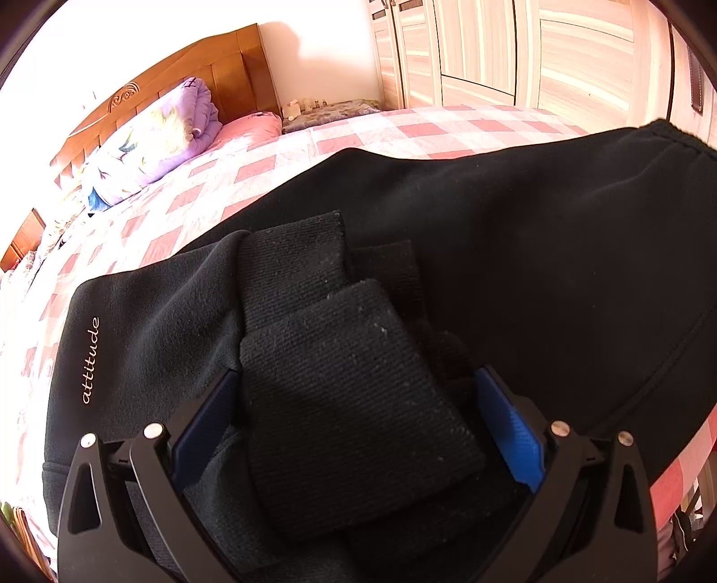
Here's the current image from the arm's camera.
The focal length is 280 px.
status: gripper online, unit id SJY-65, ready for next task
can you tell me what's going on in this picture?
a gripper is reaching toward a black garment lying partly folded on a bed with a checked sheet, with a wooden headboard and light wood cabinets in the background.
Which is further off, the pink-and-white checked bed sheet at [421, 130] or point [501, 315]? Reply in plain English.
From the camera's viewpoint, the farther of the pink-and-white checked bed sheet at [421, 130] and point [501, 315] is the pink-and-white checked bed sheet at [421, 130].
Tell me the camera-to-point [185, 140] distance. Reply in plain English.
The depth of point [185, 140] is 76.7 cm.
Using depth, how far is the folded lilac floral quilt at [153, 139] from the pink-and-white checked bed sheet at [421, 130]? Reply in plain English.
The segment joining the folded lilac floral quilt at [153, 139] and the pink-and-white checked bed sheet at [421, 130] has a length of 103.9 cm.
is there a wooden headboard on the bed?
yes, the bed has a brown wooden headboard.
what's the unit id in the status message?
the unit id is SJY-65.
